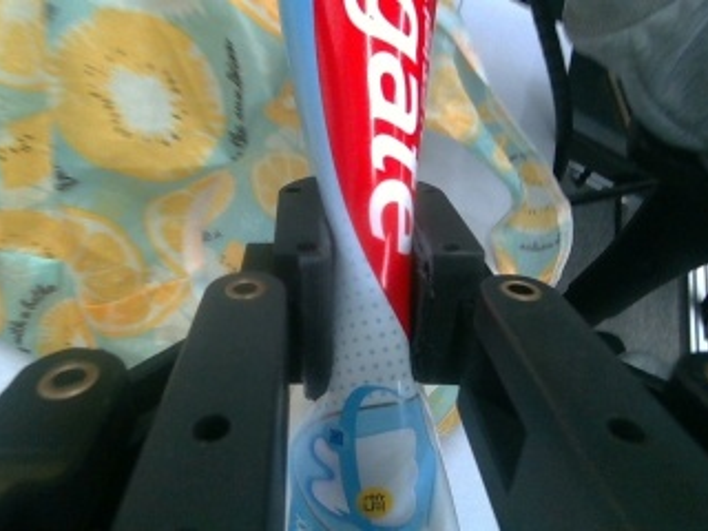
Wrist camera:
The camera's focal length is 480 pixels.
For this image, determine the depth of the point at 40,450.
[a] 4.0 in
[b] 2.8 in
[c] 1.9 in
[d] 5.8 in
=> c
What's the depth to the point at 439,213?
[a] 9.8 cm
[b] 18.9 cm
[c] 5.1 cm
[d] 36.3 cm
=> a
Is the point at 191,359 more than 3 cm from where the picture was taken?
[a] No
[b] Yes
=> b
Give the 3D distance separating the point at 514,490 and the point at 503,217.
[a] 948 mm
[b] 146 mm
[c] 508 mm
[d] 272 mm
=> d
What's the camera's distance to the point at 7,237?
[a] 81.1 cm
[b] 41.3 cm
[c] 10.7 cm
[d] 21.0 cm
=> d
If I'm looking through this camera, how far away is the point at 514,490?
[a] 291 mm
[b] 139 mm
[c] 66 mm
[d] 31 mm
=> c
